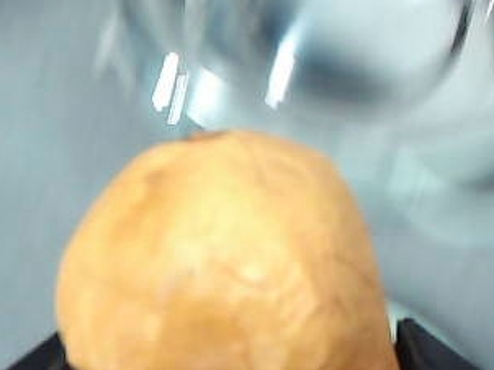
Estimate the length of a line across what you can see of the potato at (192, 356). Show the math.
True size ≈ 4.6 cm
Opposite edges: (70, 366), (391, 342)
Size in pixels = sqrt((391 - 70)^2 + (366 - 342)^2) = 322 px
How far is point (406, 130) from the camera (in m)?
0.31
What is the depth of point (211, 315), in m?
0.10
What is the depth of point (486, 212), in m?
0.43
